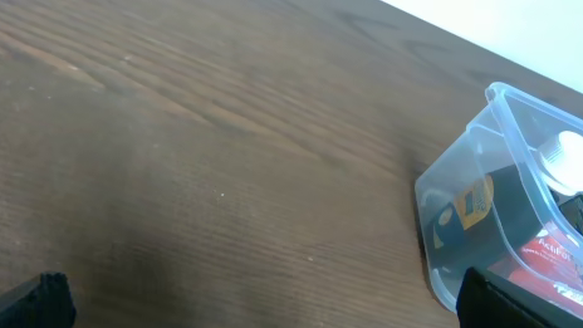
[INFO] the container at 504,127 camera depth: 25.1 cm
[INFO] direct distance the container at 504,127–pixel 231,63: 20.3 cm
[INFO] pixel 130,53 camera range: 28.6 cm
